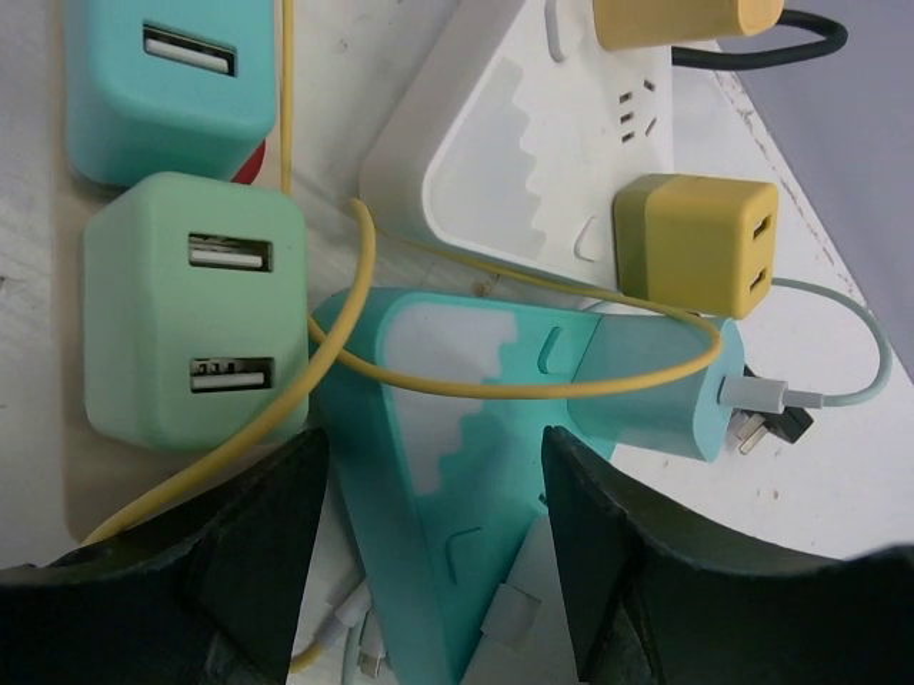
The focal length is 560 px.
To protect a centred gripper from the pale green USB charger seen at <193, 307>, on which side should a bumper pad go, right or left?
=> left
Suppose both were swapped for identical balls at the same spots. Which ball would appear tinier, the teal socket strip seen at <430, 485> or the pale green USB charger seen at <193, 307>?
=> the teal socket strip
After a pan to centre the pale green USB charger seen at <193, 307> that stops halfway, on which side of centre does the pale green USB charger seen at <193, 307> remain, right or left?
=> left
Trimming the picture strip by strip from its bottom, does the pale green USB charger seen at <193, 307> survive longer than the blue USB charger seen at <166, 79>?
=> no
From the camera's view, can you rule out the white socket strip seen at <500, 157> being to the left of the blue USB charger seen at <166, 79>?
=> yes
If the white socket strip seen at <500, 157> is struck on the side facing away from the blue USB charger seen at <166, 79>, which way does it get knocked from the camera's view, right or left?
=> left
